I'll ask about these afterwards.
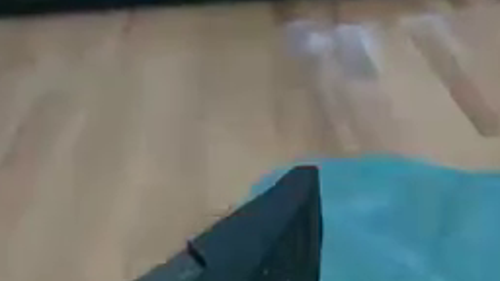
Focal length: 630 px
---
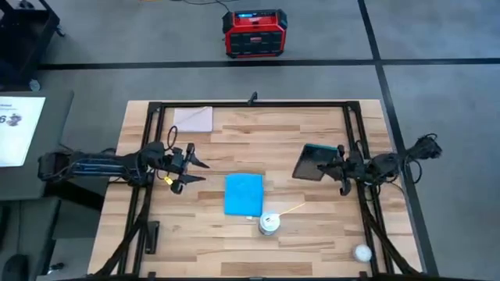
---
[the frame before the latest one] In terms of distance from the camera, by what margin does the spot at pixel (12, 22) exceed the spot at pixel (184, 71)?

5.9 inches

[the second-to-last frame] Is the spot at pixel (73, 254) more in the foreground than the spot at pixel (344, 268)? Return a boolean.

False

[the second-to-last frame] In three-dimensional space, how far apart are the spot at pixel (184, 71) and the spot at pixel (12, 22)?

9.8 inches

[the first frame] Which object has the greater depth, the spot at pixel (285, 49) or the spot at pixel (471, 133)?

The spot at pixel (285, 49)

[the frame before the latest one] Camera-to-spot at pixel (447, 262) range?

11.6 inches

